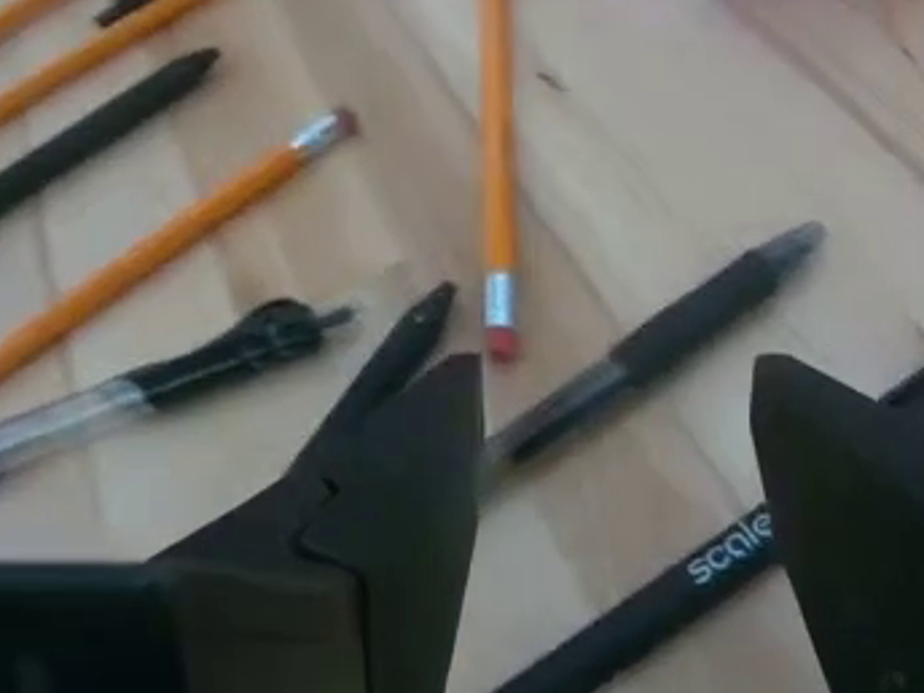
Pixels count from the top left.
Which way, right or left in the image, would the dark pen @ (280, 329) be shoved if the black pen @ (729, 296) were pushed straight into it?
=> Left
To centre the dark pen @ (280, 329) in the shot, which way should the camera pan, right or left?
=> Left
